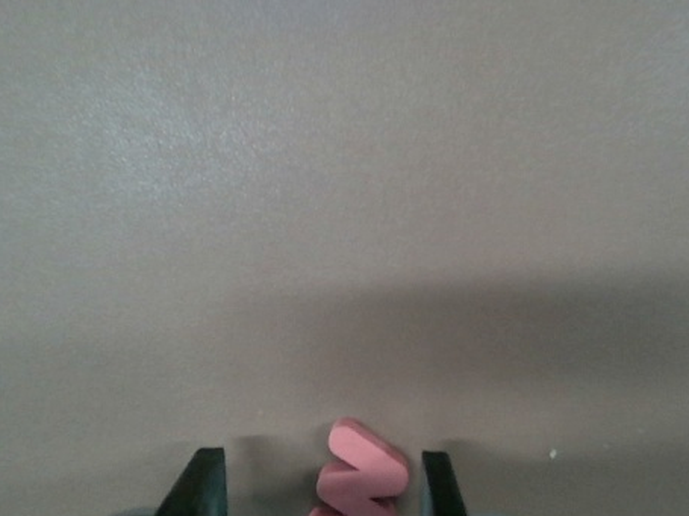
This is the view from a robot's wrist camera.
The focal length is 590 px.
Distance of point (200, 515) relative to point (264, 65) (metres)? 0.117 metres
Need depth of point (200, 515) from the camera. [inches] 5.3 inches
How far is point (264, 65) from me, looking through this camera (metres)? 0.164 metres
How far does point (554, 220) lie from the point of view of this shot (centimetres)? 16.0 centimetres
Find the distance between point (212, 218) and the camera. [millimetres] 167 millimetres
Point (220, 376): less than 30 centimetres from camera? yes
